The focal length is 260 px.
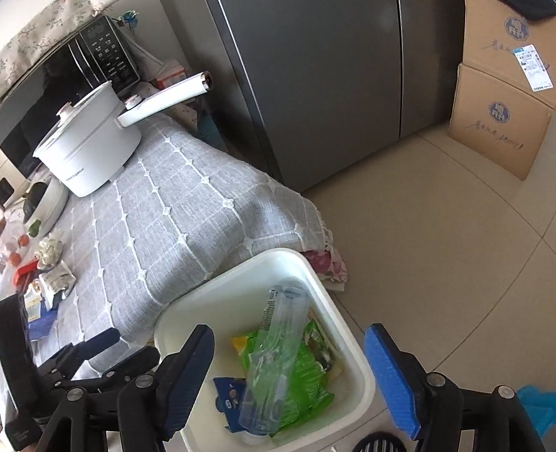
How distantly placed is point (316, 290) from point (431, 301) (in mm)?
349

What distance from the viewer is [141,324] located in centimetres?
27.5

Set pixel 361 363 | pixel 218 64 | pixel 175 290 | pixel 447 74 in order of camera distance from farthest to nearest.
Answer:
pixel 447 74 → pixel 218 64 → pixel 175 290 → pixel 361 363

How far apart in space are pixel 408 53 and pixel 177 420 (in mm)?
789

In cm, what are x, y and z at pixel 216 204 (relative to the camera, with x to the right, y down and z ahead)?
(-7.7, -2.8, 32.3)

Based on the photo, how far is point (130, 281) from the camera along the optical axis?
0.294m

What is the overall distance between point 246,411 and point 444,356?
0.395 m

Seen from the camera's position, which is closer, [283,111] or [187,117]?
[283,111]

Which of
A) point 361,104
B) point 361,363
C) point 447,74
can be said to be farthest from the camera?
point 447,74

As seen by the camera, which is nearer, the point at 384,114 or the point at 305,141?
the point at 305,141

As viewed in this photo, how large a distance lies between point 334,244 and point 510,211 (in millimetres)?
550

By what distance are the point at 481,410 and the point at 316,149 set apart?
1.978 feet

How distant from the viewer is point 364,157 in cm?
70.5

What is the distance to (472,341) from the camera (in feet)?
1.294

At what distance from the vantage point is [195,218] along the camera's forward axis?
0.321 meters

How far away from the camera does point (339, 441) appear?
35.5cm

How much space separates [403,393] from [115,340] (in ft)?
0.972

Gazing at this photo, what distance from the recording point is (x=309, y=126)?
547 mm

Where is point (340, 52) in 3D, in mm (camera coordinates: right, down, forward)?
(124, -371, 452)

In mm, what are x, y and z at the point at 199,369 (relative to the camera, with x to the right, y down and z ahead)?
(-31, 54, 87)

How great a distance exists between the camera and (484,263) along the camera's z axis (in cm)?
48.2

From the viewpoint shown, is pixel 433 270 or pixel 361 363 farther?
pixel 433 270

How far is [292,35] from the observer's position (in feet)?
1.277
